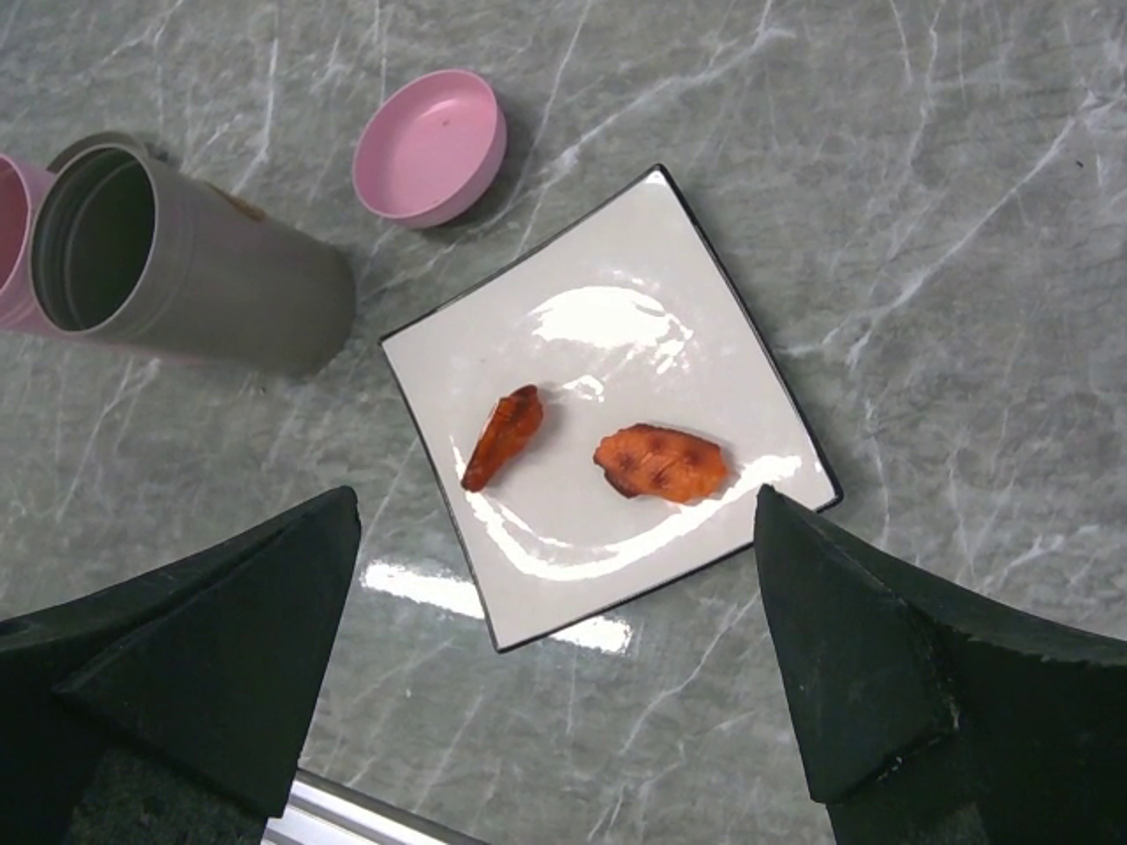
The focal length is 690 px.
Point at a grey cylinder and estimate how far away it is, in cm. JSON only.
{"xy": [154, 263], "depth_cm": 35.1}
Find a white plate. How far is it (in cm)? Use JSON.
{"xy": [620, 315], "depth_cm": 40.9}
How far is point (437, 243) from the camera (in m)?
0.48
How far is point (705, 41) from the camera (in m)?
0.42
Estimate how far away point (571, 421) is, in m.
0.41
